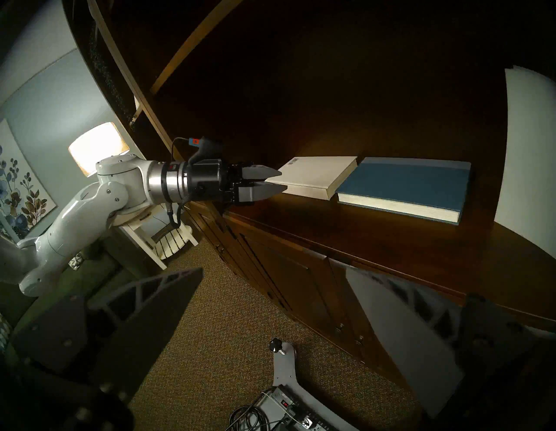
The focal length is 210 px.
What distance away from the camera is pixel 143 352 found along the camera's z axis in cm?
6.2

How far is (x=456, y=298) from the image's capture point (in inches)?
9.22

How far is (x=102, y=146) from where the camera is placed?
4.812 feet

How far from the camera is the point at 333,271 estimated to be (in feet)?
1.295

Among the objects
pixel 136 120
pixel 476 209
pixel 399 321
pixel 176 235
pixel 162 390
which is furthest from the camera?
pixel 176 235

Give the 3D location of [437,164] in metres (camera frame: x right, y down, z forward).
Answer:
(0.337, -0.101, 0.394)

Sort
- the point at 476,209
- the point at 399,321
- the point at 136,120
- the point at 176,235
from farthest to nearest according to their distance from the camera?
the point at 176,235 → the point at 136,120 → the point at 476,209 → the point at 399,321

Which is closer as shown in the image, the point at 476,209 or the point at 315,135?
the point at 476,209

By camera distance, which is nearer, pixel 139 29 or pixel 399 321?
pixel 399 321

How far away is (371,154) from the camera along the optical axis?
20.50 inches

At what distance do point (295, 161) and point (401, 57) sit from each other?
1.352 ft

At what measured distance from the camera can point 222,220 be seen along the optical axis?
27.97 inches

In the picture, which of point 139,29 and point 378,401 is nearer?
point 139,29

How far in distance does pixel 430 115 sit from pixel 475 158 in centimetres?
12.5

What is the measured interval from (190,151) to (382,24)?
547mm

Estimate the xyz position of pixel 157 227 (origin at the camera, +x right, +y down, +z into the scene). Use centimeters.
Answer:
(-148.9, 18.2, 261.1)

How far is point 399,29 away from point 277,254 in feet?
1.782

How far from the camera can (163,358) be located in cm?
120.9

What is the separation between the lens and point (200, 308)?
1.435 metres

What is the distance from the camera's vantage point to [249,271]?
101.4cm

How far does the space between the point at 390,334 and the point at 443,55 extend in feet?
1.471

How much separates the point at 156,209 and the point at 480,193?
2082 mm

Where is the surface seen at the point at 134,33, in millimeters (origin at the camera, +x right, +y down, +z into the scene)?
(-357, -461, 425)
